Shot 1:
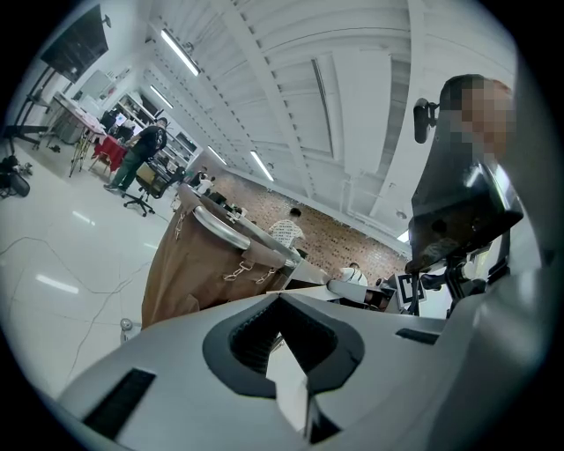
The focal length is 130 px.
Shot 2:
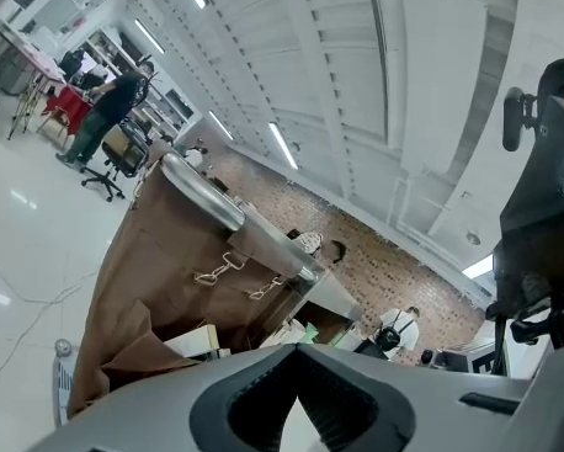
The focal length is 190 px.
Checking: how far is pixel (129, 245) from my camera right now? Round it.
9 inches

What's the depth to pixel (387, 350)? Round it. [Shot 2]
55 inches

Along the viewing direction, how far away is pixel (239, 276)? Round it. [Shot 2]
12 inches

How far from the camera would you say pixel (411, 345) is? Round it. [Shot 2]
51 inches

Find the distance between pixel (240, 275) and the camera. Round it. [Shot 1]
10 inches

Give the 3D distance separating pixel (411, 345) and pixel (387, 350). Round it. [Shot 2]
10 inches

